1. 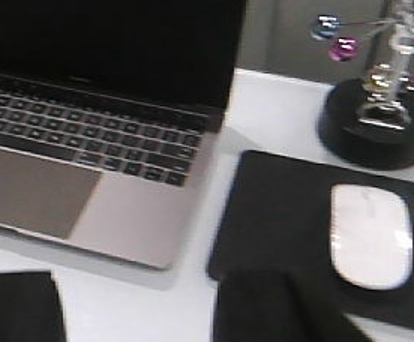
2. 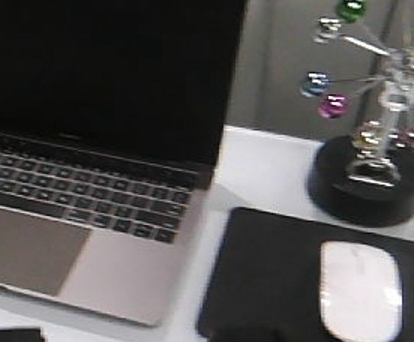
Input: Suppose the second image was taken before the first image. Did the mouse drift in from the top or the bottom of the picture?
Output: the bottom
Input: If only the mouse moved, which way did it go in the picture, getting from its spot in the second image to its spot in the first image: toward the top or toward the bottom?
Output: toward the top
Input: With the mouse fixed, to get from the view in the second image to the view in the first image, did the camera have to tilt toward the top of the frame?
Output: no
